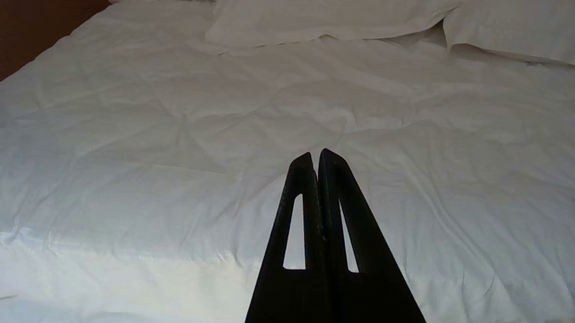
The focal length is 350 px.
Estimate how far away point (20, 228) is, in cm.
52.6
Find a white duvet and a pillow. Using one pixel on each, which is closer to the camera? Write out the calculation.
White duvet: at (119, 154), depth ≈ 60.5 cm
Pillow: at (276, 12), depth ≈ 89.0 cm
Depths: 60.5 < 89.0
Closer: white duvet
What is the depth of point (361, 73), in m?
0.781
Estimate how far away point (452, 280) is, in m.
0.455
